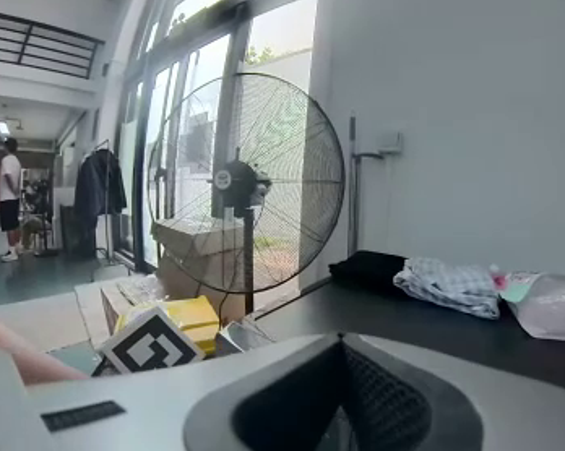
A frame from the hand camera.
distance camera to the spot at pixel 452,7: 598 mm
closer to viewer the spot at pixel 517,231 vs the spot at pixel 176,242: The spot at pixel 517,231
camera-to-spot at pixel 538,117 distance: 482 mm
the spot at pixel 515,274 / the spot at pixel 260,60 distance: 2023 mm
camera depth of the spot at pixel 159,111: 2616 mm
the spot at pixel 260,60 depth: 1690 mm
